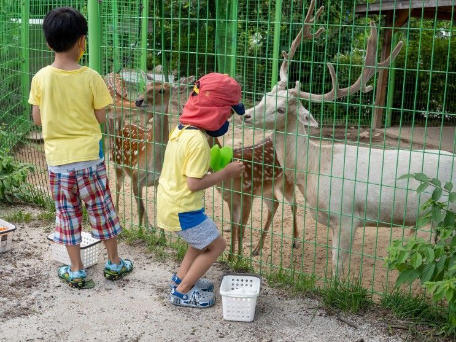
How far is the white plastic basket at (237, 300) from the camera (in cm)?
326.8
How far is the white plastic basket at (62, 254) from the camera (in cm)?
399.4
